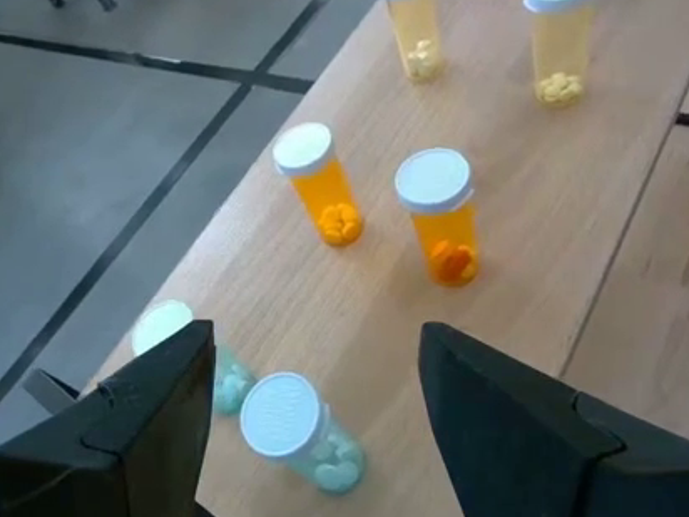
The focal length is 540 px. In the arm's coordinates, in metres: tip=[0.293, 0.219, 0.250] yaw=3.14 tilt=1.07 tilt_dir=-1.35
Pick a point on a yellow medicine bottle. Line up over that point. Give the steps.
Yellow medicine bottle: pixel (305, 159)
Spot straight below the gripper: (430, 492)
Offset right in the image ≈ -0.019 m
Offset up in the image ≈ 0.117 m
Image right, in the arm's axes = (cos(yaw), sin(yaw)) = (cos(3.14), sin(3.14)) = (-1.000, 0.002)
Image up, in the arm's axes = (-sin(yaw), cos(yaw)) = (-0.002, -1.000)
Move = offset right × image right + offset up × image up = -0.019 × (-1.000, 0.002) + 0.117 × (-0.002, -1.000) = (0.019, -0.117) m
Goal = tip + move = (0.293, 0.219) + (0.019, -0.117) = (0.312, 0.102) m
Length of the move = √(0.019² + (-0.117)²) = 0.119 m
Lined up before the move (within 0.02 m)? 0.119 ≥ 0.02, so no
